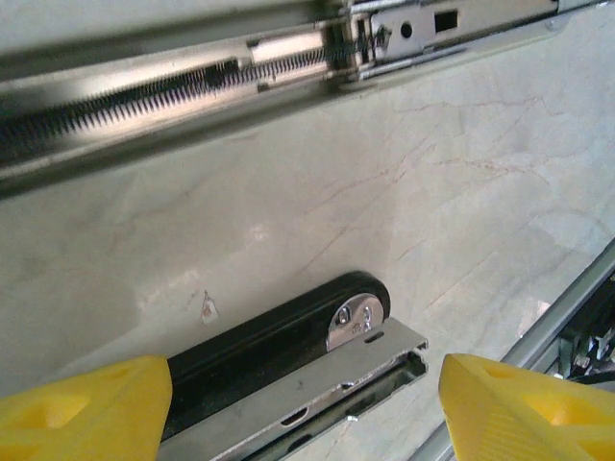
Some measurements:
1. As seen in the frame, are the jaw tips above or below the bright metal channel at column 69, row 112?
Below.
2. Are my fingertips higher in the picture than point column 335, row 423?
Yes.
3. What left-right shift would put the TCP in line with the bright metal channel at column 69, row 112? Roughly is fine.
5 cm to the left.
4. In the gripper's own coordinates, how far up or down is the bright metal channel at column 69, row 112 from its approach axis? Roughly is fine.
6 cm up.
